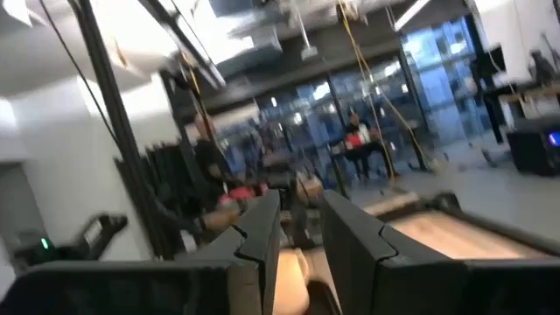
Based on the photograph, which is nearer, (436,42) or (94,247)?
(94,247)

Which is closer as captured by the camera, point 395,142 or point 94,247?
point 94,247

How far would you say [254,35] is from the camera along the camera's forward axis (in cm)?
391.6

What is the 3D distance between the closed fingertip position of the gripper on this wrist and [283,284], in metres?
0.41

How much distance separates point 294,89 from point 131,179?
13.356ft

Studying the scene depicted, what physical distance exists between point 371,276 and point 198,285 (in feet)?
0.14

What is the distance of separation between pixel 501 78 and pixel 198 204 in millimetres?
3835

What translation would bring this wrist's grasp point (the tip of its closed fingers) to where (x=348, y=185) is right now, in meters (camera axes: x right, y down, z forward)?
(1.101, 0.418, 4.391)

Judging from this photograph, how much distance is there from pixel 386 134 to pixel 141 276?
4794 mm

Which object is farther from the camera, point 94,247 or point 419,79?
point 419,79

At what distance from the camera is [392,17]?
14.644 feet

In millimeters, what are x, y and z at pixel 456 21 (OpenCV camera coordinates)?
(2784, -2125, 4404)

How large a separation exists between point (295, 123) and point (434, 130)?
222.0cm

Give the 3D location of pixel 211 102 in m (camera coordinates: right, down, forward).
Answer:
(-1.079, -0.879, 4.588)

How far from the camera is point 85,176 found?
3.41 m

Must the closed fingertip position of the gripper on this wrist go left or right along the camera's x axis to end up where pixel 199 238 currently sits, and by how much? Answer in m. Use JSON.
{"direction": "left", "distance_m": 0.221}

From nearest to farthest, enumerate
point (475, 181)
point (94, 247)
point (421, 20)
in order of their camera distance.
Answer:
point (94, 247)
point (475, 181)
point (421, 20)

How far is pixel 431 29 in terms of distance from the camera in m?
4.42

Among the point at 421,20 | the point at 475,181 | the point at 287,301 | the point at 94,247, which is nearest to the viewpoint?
the point at 287,301

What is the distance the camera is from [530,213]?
2.11 metres

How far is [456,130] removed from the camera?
14.778 ft

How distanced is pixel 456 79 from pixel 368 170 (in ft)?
6.62

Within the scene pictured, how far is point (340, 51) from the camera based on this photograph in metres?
4.54

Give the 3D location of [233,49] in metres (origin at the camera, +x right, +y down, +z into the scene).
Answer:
(-0.627, -1.503, 3.955)

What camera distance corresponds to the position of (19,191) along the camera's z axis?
3.31 m

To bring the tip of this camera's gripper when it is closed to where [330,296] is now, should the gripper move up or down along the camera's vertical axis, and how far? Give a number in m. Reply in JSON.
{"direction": "down", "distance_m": 0.220}

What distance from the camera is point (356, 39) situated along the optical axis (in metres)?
4.52
